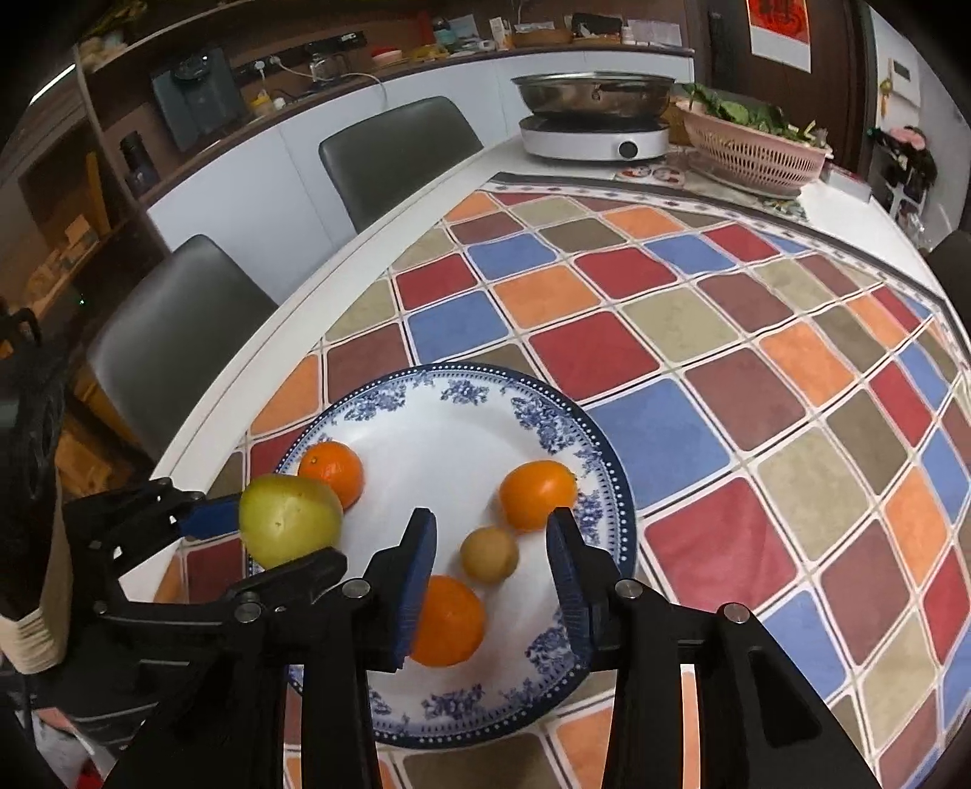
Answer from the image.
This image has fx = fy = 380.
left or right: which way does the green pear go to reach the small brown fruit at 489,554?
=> Right
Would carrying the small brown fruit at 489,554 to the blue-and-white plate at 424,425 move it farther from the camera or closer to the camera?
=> Farther
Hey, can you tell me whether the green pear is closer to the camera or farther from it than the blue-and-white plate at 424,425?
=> Closer
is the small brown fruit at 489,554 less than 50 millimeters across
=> Yes
